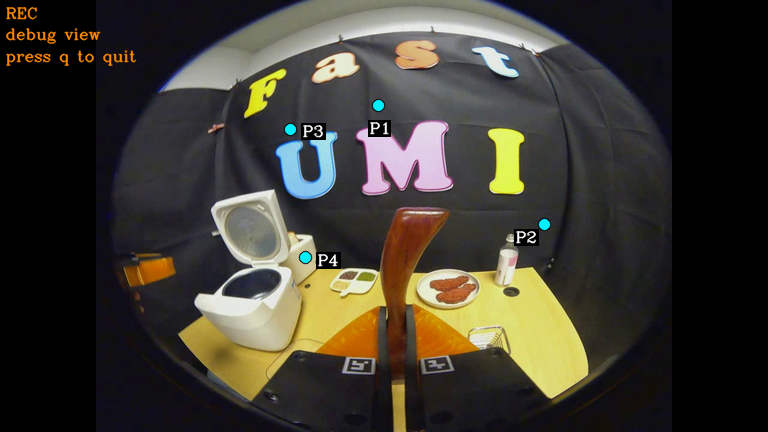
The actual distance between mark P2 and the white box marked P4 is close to 105.2 centimetres.
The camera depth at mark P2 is 64.5 centimetres.
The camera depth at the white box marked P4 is 71.0 centimetres.
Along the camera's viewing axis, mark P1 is 66.0 centimetres out.
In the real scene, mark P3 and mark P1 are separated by 41.8 centimetres, point to point.
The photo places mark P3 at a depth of 72.8 centimetres.
